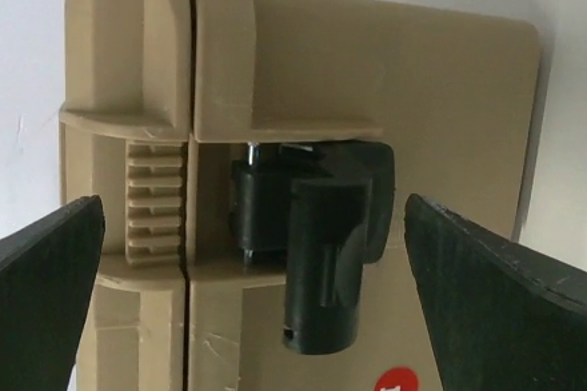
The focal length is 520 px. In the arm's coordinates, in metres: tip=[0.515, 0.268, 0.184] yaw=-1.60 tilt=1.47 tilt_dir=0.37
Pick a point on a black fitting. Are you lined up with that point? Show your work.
Black fitting: pixel (324, 232)
Spot straight below the gripper: (299, 204)
Error right in the image ≈ 0.001 m
Error up in the image ≈ -0.008 m
Image right, in the arm's axes = (cos(yaw), sin(yaw)) = (cos(-1.60), sin(-1.60)) = (-0.029, -1.000)
Image up, in the arm's axes = (-sin(yaw), cos(yaw)) = (1.000, -0.029)
Move = error right × image right + error up × image up = 0.001 × (-0.029, -1.000) + (-0.008) × (1.000, -0.029) = (-0.008, -0.001) m
Goal = tip + move = (0.515, 0.268) + (-0.008, -0.001) = (0.507, 0.267) m
Distance to move = √((-0.008)² + (-0.001)²) = 0.008 m
Lined up (within 0.02 m)? 0.008 < 0.02, so yes
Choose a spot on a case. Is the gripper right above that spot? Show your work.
Case: pixel (451, 152)
Spot straight below the gripper: (299, 204)
Error right in the image ≈ -0.052 m, ignoring height (the point only appears right of the landing spot because of the viewpoint)
Error up in the image ≈ 0.034 m
Image right, in the arm's axes = (cos(yaw), sin(yaw)) = (cos(-1.60), sin(-1.60)) = (-0.029, -1.000)
Image up, in the arm's axes = (-sin(yaw), cos(yaw)) = (1.000, -0.029)
Move = error right × image right + error up × image up = -0.052 × (-0.029, -1.000) + 0.034 × (1.000, -0.029) = (0.036, 0.051) m
Goal = tip + move = (0.515, 0.268) + (0.036, 0.051) = (0.551, 0.319) m
Distance to move = √(0.036² + 0.051²) = 0.062 m
Lined up (within 0.02 m)? 0.062 ≥ 0.02, so no
